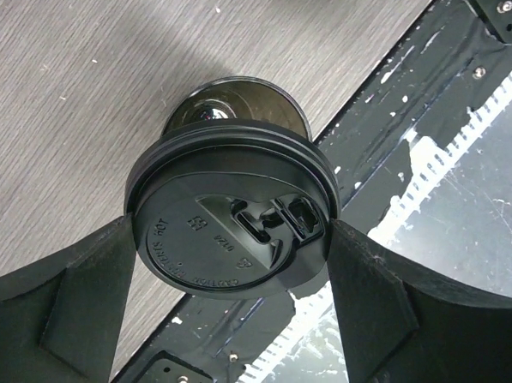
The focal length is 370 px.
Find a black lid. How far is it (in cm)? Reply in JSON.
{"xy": [231, 206], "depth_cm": 13.5}
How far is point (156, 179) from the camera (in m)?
0.131
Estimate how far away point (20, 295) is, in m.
0.071
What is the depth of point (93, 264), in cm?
10.2
